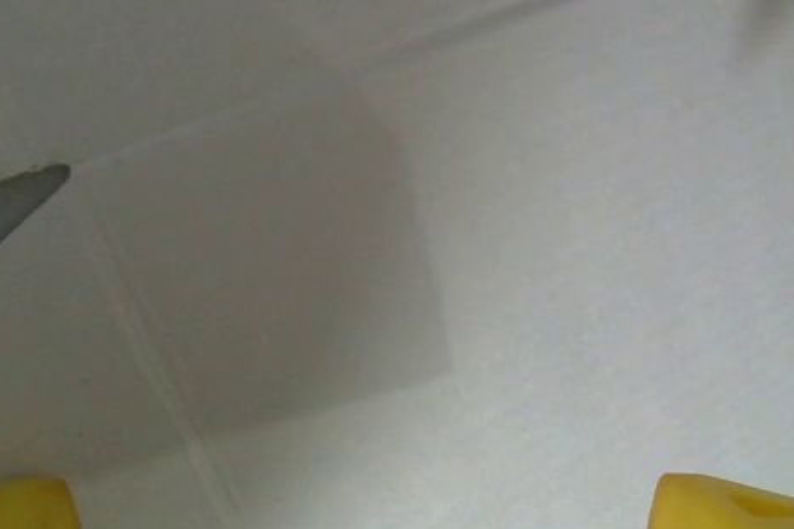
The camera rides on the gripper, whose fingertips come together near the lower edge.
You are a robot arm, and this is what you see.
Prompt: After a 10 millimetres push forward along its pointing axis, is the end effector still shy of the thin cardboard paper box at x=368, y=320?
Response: Yes.

